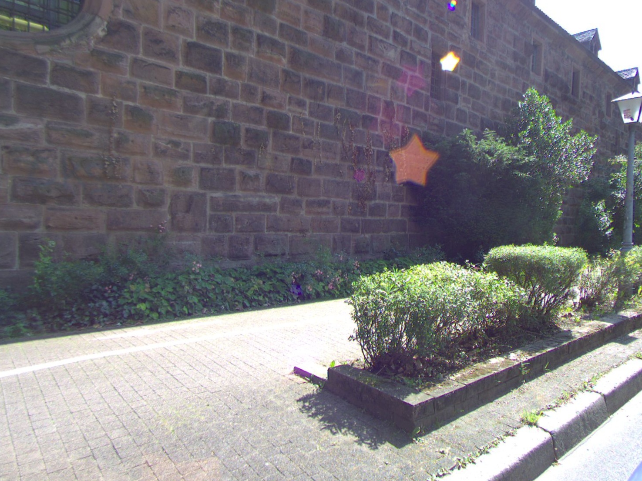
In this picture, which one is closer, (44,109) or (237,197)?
(44,109)

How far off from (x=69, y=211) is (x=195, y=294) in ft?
7.08

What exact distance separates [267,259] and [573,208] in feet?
51.8

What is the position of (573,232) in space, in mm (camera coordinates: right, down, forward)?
(11020, -334, 18712)

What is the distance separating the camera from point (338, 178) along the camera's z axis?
9.57 m

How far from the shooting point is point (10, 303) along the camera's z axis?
554 centimetres

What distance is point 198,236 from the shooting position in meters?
7.52

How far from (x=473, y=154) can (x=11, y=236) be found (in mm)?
9365

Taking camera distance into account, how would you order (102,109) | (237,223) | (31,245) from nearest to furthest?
(31,245)
(102,109)
(237,223)

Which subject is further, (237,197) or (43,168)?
(237,197)

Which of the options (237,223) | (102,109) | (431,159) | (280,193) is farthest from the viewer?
(431,159)

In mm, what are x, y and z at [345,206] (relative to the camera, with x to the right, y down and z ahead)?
(554, -741, 9708)

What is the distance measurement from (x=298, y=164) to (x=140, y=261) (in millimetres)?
3519

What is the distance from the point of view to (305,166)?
348 inches

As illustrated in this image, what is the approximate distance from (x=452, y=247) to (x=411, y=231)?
72.7 inches

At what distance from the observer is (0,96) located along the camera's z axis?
18.5ft

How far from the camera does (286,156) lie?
861cm

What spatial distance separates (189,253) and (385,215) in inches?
200

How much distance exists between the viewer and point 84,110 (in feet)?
20.6

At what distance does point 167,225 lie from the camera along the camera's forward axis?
23.4ft

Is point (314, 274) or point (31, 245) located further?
point (314, 274)

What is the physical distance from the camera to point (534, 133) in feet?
39.2

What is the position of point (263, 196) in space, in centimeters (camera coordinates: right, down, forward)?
(-110, -82, 829)
